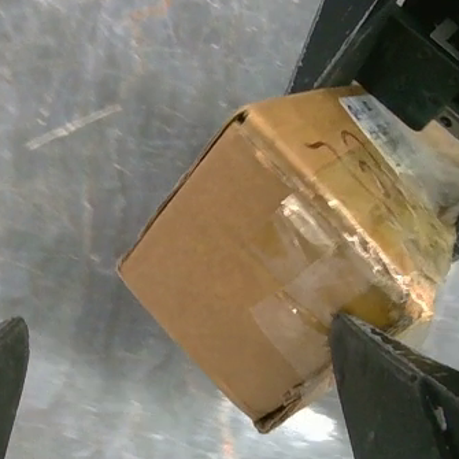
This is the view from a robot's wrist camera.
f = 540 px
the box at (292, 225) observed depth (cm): 14
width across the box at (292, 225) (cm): 7
